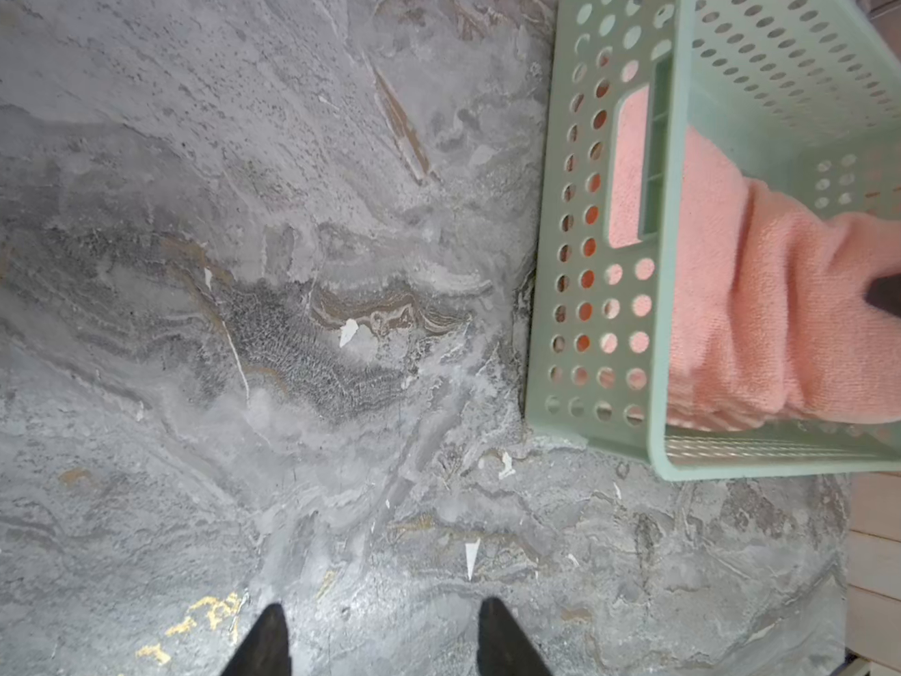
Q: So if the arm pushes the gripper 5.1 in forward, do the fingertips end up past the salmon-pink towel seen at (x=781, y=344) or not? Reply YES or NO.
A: NO
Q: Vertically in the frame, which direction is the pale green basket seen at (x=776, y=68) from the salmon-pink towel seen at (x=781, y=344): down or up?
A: up
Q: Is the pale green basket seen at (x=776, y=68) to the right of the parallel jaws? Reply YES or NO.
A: YES
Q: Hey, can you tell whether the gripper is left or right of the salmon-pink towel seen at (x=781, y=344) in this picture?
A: left
